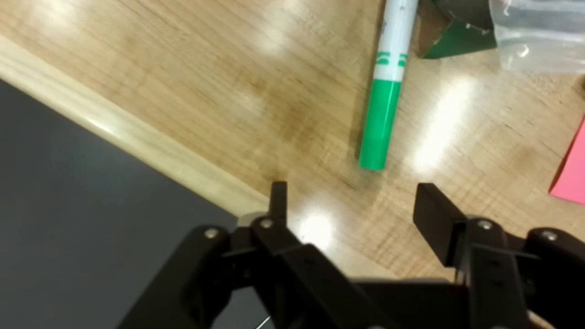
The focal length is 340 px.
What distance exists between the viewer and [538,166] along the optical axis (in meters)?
0.194

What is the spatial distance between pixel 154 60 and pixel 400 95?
0.431 feet

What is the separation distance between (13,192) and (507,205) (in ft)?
0.953

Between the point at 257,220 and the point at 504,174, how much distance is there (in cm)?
15.5

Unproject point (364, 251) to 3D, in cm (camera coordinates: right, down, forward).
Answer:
(4.4, 5.3, 20.6)

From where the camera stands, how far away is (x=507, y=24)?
0.110 m

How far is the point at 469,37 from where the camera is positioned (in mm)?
146

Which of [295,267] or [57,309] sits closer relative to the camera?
[295,267]

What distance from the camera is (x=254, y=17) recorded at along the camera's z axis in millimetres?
170

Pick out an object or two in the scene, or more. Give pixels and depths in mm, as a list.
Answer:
- marker (383, 114): 170 mm

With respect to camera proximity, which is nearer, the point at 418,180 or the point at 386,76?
the point at 386,76

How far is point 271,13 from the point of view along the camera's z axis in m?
0.169

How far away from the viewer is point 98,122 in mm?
182

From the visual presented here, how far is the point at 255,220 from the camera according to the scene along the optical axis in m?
0.121

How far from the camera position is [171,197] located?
0.644ft

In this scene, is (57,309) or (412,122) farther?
(57,309)

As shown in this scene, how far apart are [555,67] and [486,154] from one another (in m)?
0.091

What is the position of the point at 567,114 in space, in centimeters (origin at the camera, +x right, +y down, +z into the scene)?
(15.3, -2.8, 18.7)
